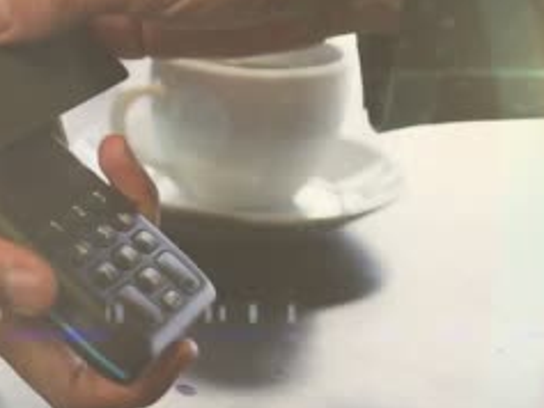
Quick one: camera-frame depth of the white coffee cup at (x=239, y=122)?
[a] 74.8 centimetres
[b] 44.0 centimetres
[a] 74.8 centimetres
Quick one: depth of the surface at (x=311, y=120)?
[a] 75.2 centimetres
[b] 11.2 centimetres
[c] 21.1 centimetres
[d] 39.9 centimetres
[a] 75.2 centimetres
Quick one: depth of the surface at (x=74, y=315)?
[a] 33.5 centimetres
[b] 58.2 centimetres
[b] 58.2 centimetres
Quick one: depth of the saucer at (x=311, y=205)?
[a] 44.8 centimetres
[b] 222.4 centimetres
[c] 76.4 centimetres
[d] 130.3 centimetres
[c] 76.4 centimetres
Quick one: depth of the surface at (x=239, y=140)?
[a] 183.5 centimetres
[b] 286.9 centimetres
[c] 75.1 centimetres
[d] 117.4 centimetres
[c] 75.1 centimetres
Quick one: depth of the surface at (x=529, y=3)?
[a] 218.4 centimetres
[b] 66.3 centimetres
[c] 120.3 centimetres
[b] 66.3 centimetres
